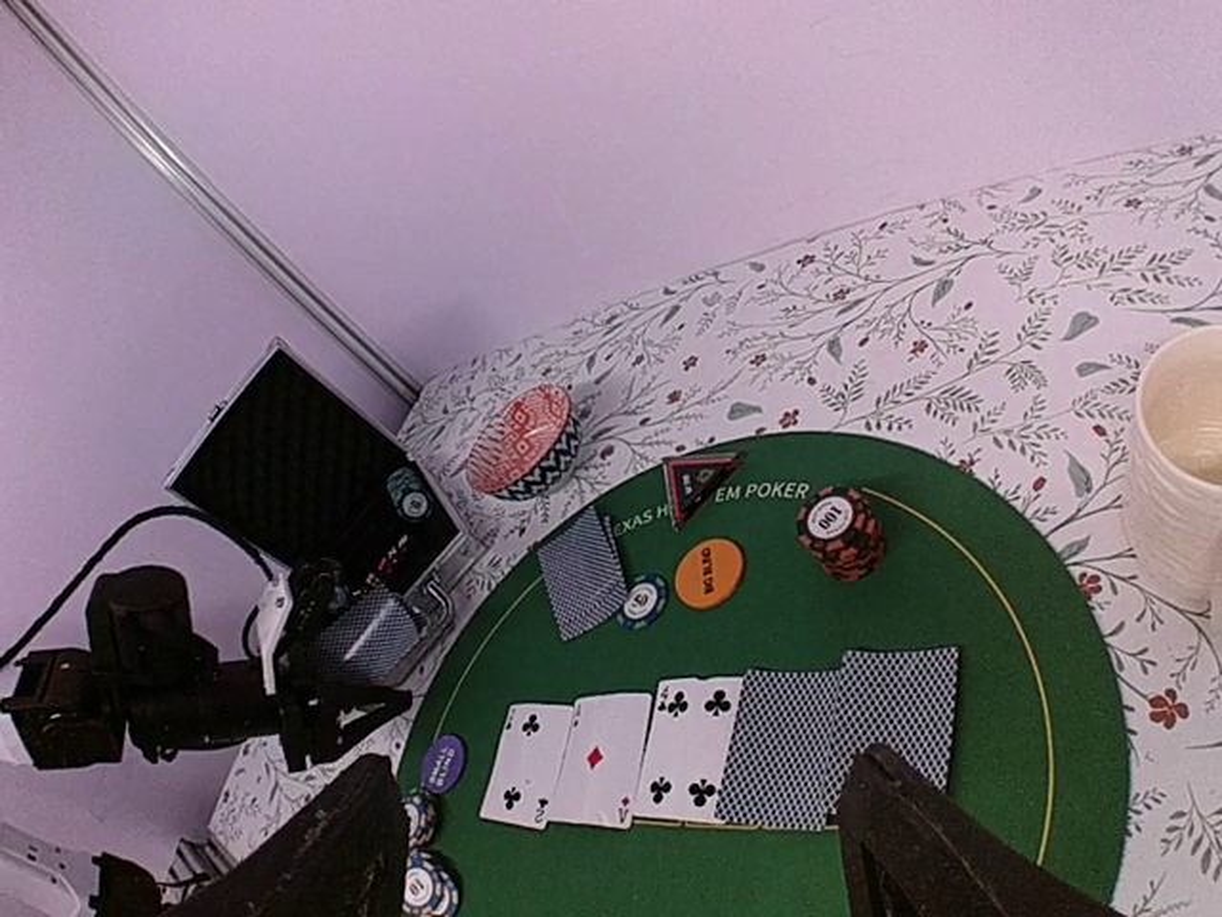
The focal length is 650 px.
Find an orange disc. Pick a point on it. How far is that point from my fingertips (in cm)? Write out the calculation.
Where the fingertips would meet: at (623, 788), depth ≈ 9.3 cm
Orange disc: at (711, 572), depth ≈ 40.4 cm
Ahead = object depth - fingertip depth = 40.4 - 9.3 = 31.1 cm
Right of the fingertips ≈ 5.9 cm
Down from the fingertips ≈ 2.1 cm
Total distance = sqrt(ahead^2 + right^2 + down^2) = sqrt(31.1^2 + 5.9^2 + 2.1^2) = 31.7 cm
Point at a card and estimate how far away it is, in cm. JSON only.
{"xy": [531, 736], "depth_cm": 40.2}
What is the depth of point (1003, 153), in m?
0.444
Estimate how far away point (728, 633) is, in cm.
37.1
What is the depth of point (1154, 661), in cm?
21.2
